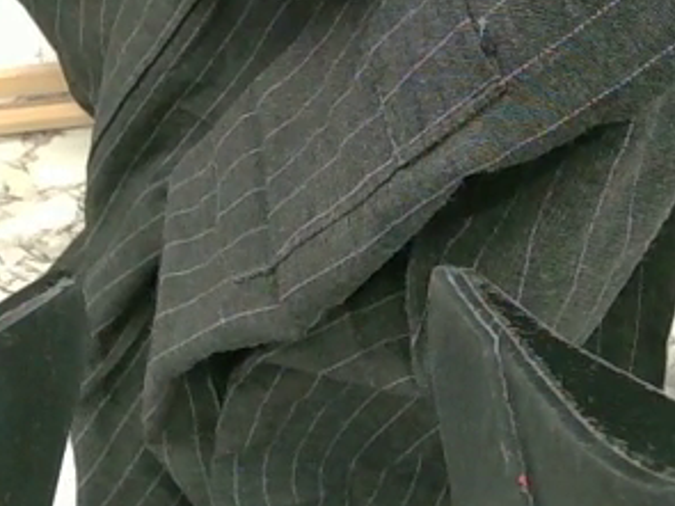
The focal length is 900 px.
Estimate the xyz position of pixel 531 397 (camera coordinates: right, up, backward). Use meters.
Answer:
(0.020, -0.014, -0.093)

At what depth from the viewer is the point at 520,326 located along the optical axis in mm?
115

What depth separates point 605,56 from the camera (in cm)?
15.4

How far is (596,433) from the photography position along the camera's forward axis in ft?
0.267

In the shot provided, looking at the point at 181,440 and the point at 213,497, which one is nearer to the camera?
the point at 181,440

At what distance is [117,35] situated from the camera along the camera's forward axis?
0.328 metres

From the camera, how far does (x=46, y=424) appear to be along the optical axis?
0.416 ft

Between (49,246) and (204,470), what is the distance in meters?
0.183

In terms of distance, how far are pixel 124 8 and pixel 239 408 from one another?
0.153m

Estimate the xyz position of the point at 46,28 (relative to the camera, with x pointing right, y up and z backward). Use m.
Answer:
(-0.124, 0.095, -0.369)

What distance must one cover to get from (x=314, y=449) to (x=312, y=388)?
33 millimetres

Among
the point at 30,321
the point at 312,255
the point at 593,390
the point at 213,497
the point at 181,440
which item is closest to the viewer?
the point at 593,390

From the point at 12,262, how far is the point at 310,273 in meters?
0.273

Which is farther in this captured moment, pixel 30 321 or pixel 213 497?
pixel 213 497

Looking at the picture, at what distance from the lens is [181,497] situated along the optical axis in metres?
0.338

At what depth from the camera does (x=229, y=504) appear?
0.325m

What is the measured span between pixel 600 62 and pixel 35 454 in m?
0.110

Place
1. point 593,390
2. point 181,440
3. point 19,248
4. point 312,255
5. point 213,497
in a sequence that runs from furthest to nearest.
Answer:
1. point 19,248
2. point 213,497
3. point 181,440
4. point 312,255
5. point 593,390

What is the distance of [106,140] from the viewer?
343mm

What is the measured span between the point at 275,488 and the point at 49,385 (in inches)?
7.96

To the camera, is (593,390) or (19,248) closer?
(593,390)

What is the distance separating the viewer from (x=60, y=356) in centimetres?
13.3

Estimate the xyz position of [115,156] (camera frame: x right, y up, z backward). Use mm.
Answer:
(-85, 37, -338)
